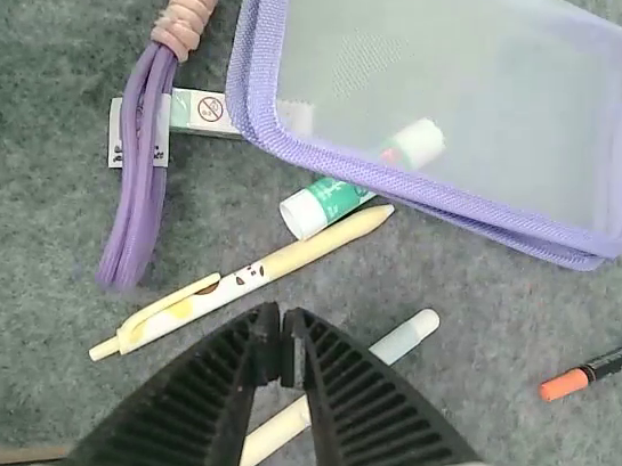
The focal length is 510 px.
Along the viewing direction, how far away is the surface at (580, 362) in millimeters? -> approximately 278mm
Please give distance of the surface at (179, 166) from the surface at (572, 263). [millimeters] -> approximately 201mm
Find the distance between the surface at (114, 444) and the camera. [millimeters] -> approximately 83mm
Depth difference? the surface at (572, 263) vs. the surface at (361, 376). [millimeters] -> approximately 159mm
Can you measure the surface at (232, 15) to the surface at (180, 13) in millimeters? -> approximately 33mm
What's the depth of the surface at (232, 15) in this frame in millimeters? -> approximately 228mm
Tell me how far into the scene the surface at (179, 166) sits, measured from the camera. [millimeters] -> approximately 220mm
